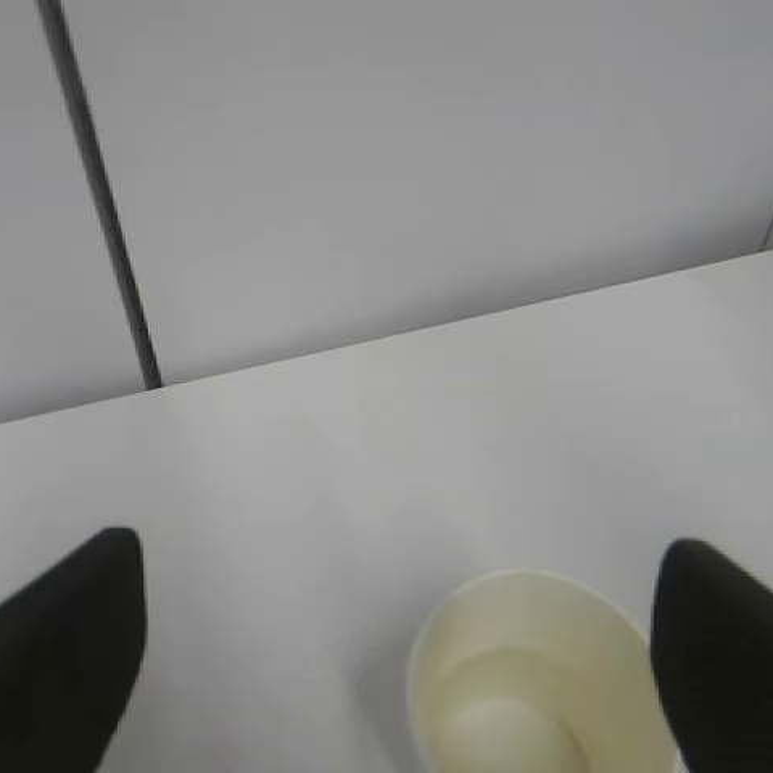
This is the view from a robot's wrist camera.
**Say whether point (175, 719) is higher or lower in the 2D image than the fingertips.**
In the 2D image, point (175, 719) appears lower than the fingertips.

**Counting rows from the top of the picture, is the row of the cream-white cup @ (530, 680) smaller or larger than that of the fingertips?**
The row number is larger for the cream-white cup @ (530, 680).

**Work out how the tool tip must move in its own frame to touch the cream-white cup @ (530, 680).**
Move 4.4 centimeters right, 12.5 centimeters down and 11.2 centimeters forward.

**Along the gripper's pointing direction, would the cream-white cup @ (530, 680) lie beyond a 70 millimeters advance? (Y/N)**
Y

